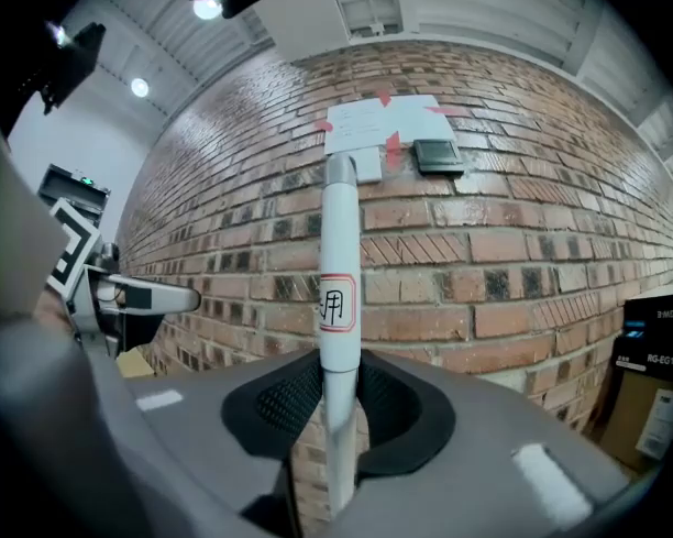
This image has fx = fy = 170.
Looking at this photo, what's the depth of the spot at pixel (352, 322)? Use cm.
9.5 centimeters, roughly.
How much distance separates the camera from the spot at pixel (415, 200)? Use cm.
26.0 centimeters, roughly.
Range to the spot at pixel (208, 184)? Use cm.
Approximately 48.7 centimeters.
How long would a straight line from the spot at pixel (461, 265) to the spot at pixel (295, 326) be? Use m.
Roughly 0.297 meters.
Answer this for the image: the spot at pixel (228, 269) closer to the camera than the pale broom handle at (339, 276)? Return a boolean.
false
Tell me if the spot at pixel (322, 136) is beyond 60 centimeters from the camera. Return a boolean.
false
